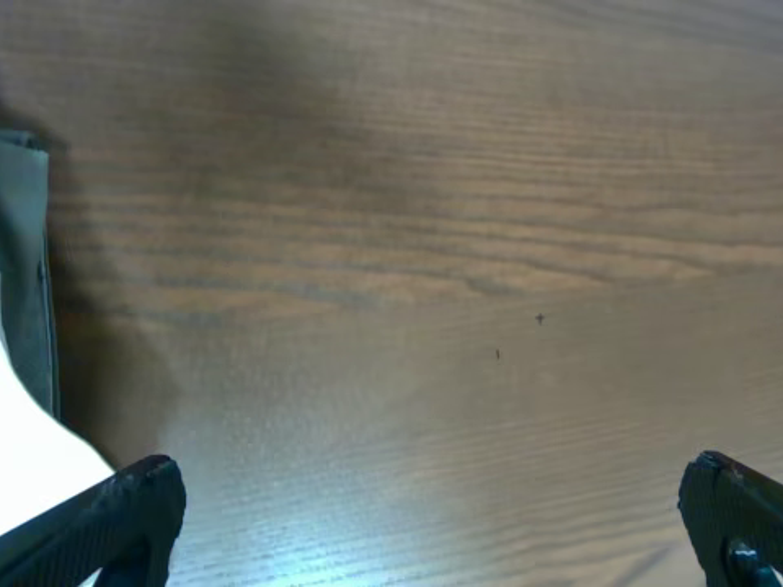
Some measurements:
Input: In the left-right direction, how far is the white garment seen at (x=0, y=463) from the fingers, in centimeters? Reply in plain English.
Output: For the fingers to line up with the white garment seen at (x=0, y=463), the hand should shift 13.4 cm to the left.
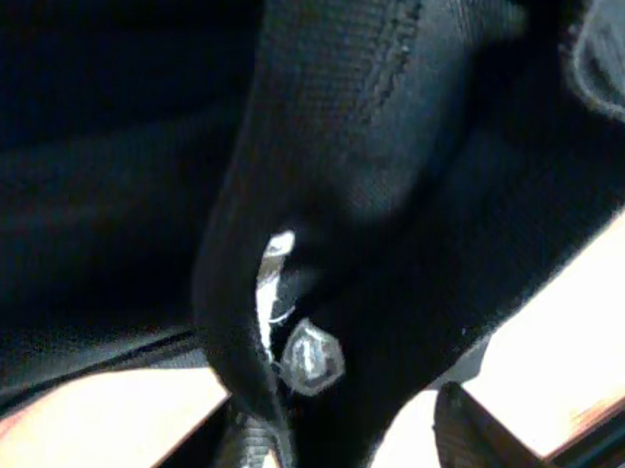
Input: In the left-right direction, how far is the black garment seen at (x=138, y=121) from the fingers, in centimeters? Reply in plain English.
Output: For the fingers to line up with the black garment seen at (x=138, y=121), the hand should shift 4.0 cm to the left.
